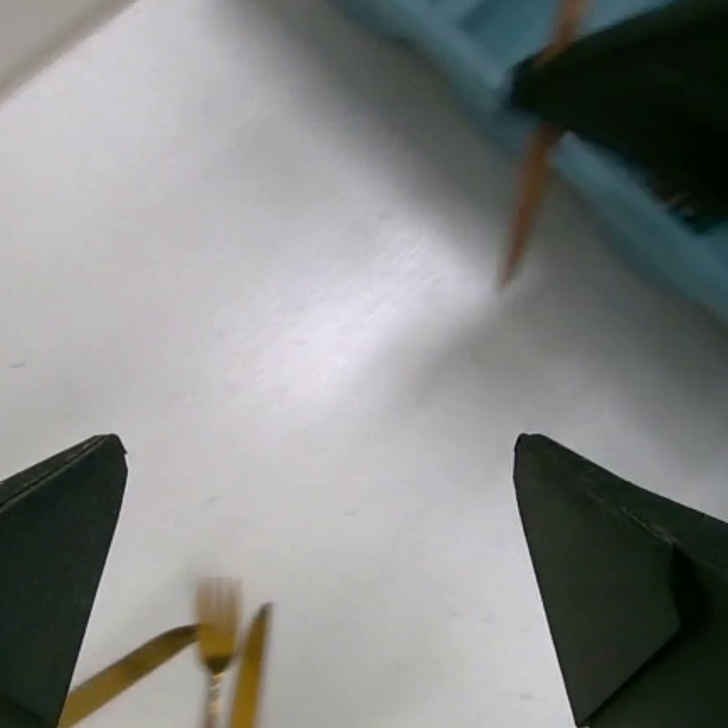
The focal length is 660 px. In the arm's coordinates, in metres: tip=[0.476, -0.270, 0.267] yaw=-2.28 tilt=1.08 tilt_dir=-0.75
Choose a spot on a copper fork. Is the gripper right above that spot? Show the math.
Copper fork: pixel (217, 594)
Spot straight below the gripper: (304, 484)
Gap right in the image ≈ -0.049 m
Gap up in the image ≈ -0.062 m
Image right, in the arm's axes = (cos(yaw), sin(yaw)) = (cos(-2.28), sin(-2.28)) = (-0.651, -0.759)
Image up, in the arm's axes = (-sin(yaw), cos(yaw)) = (0.759, -0.651)
Move = gap right × image right + gap up × image up = -0.049 × (-0.651, -0.759) + (-0.062) × (0.759, -0.651) = (-0.015, 0.078) m
Target = tip + move = (0.476, -0.270) + (-0.015, 0.078) = (0.461, -0.192) m
Distance to move = √((-0.015)² + 0.078²) = 0.079 m
Lined up (within 0.02 m)? 0.079 ≥ 0.02, so no
